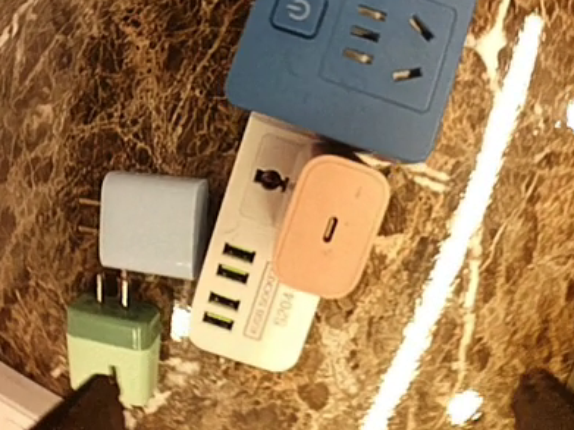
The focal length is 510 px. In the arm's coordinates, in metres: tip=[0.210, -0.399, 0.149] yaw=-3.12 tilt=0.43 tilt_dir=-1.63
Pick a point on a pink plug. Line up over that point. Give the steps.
Pink plug: at (329, 225)
Where the gripper would land: (313, 263)
Error right in the image ≈ 0.004 m
Error up in the image ≈ 0.029 m
Image right, in the arm's axes = (cos(yaw), sin(yaw)) = (cos(-3.12), sin(-3.12)) = (-1.000, -0.022)
Image up, in the arm's axes = (-sin(yaw), cos(yaw)) = (0.022, -1.000)
Move = error right × image right + error up × image up = 0.004 × (-1.000, -0.022) + 0.029 × (0.022, -1.000) = (-0.003, -0.029) m
Goal = tip + move = (0.210, -0.399) + (-0.003, -0.029) = (0.207, -0.428) m
Length of the move = √((-0.003)² + (-0.029)²) = 0.029 m
Already lined up (within 0.02 m)? 0.029 ≥ 0.02, so no
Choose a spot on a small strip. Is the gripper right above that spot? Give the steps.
Small strip: at (250, 294)
Where the gripper would land: (313, 263)
Error right in the image ≈ -0.026 m
Error up in the image ≈ -0.006 m
Image right, in the arm's axes = (cos(yaw), sin(yaw)) = (cos(-3.12), sin(-3.12)) = (-1.000, -0.022)
Image up, in the arm's axes = (-sin(yaw), cos(yaw)) = (0.022, -1.000)
Move = error right × image right + error up × image up = -0.026 × (-1.000, -0.022) + (-0.006) × (0.022, -1.000) = (0.026, 0.007) m
Goal = tip + move = (0.210, -0.399) + (0.026, 0.007) = (0.236, -0.392) m
Length of the move = √(0.026² + 0.007²) = 0.027 m
Lined up (within 0.02 m)? 0.027 ≥ 0.02, so no
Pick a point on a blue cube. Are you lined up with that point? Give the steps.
Blue cube: at (353, 37)
Where the gripper would land: (313, 263)
Error right in the image ≈ 0.011 m
Error up in the image ≈ 0.082 m
Image right, in the arm's axes = (cos(yaw), sin(yaw)) = (cos(-3.12), sin(-3.12)) = (-1.000, -0.022)
Image up, in the arm's axes = (-sin(yaw), cos(yaw)) = (0.022, -1.000)
Move = error right × image right + error up × image up = 0.011 × (-1.000, -0.022) + 0.082 × (0.022, -1.000) = (-0.009, -0.082) m
Goal = tip + move = (0.210, -0.399) + (-0.009, -0.082) = (0.201, -0.481) m
Length of the move = √((-0.009)² + (-0.082)²) = 0.082 m
Lined up (within 0.02 m)? 0.082 ≥ 0.02, so no
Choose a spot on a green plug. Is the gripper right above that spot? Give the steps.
Green plug: at (113, 328)
Where the gripper would land: (313, 263)
Error right in the image ≈ -0.089 m
Error up in the image ≈ -0.025 m
Image right, in the arm's axes = (cos(yaw), sin(yaw)) = (cos(-3.12), sin(-3.12)) = (-1.000, -0.022)
Image up, in the arm's axes = (-sin(yaw), cos(yaw)) = (0.022, -1.000)
Move = error right × image right + error up × image up = -0.089 × (-1.000, -0.022) + (-0.025) × (0.022, -1.000) = (0.088, 0.027) m
Goal = tip + move = (0.210, -0.399) + (0.088, 0.027) = (0.298, -0.372) m
Length of the move = √(0.088² + 0.027²) = 0.092 m
Lined up (within 0.02 m)? 0.092 ≥ 0.02, so no
